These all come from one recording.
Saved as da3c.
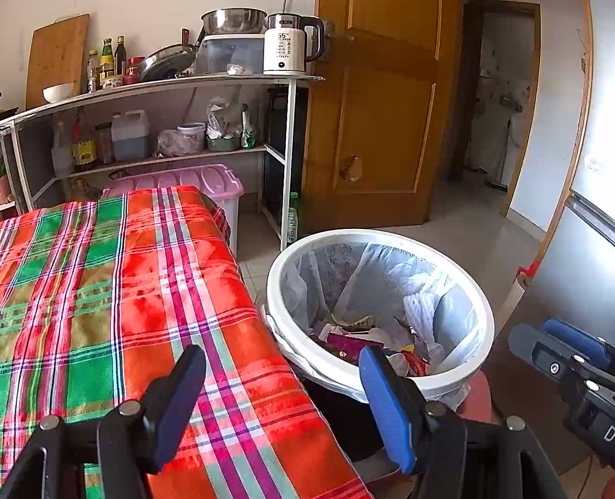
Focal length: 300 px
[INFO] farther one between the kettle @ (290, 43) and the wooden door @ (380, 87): the wooden door
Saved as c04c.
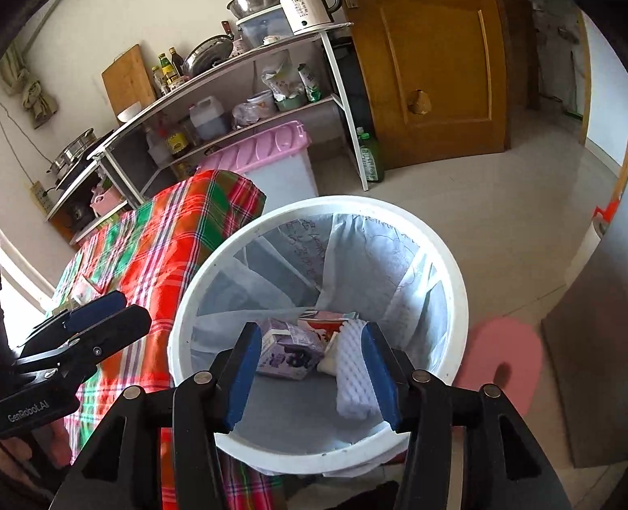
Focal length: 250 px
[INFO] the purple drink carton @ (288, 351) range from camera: 23 cm
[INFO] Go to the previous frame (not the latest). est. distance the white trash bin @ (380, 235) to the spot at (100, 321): 34 cm
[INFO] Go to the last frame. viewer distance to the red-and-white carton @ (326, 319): 28 cm
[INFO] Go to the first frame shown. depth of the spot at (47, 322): 19 cm
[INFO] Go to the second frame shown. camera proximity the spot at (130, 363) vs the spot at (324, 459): the spot at (324, 459)
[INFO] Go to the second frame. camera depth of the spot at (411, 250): 21 cm
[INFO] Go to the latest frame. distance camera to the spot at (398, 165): 111 cm
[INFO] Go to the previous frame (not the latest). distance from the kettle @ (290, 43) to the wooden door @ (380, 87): 50 cm
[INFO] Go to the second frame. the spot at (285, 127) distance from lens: 103 cm
